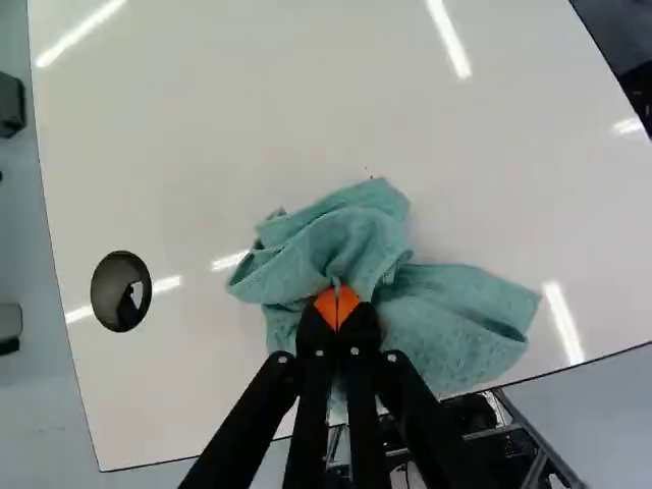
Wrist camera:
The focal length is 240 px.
Question: Depth to the glossy white tabletop located at 205,132, please.
Answer: 24.6 centimeters

Question: Distance from camera: which is greater, the spot at 377,384 or the round black disc located at 119,291?
Answer: The round black disc located at 119,291

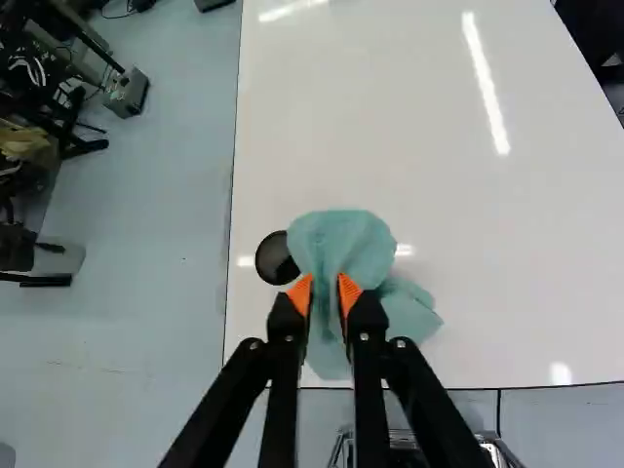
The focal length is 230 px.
Question: Depth to the spot at 320,116, please.
Answer: 41.6 centimeters

Question: Distance from camera: which is greater, the spot at 99,230 or the spot at 253,180?
Answer: The spot at 99,230

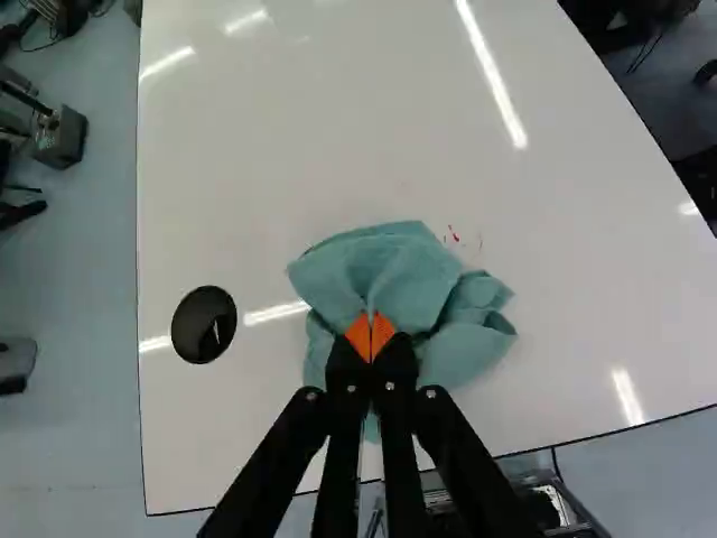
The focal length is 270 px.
Question: Depth to the white bench located at 269,146, please.
Answer: 33.5 centimeters

Question: Distance from camera: which is greater, the round black cap located at 203,325 or the spot at 552,525?
Answer: The spot at 552,525

